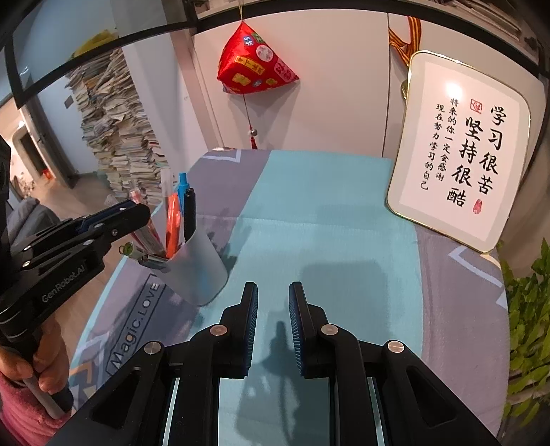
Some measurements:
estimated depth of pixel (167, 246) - 0.188 meters
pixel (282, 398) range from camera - 0.153 meters
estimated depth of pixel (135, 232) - 0.153 meters
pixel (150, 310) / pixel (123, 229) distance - 0.156 meters
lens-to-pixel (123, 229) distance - 0.131 meters
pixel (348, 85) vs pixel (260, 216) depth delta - 0.130 meters
